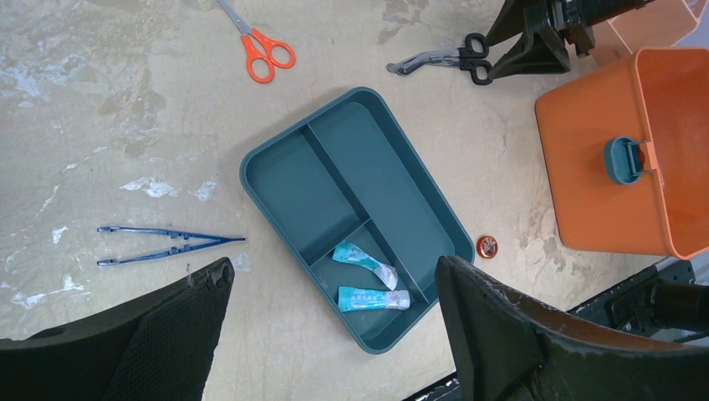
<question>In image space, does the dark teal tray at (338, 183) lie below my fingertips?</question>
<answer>no</answer>
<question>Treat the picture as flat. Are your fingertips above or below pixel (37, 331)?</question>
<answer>above</answer>
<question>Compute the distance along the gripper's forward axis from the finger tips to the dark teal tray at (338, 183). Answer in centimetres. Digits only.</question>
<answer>16.6</answer>
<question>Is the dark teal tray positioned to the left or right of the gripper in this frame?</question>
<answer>left</answer>
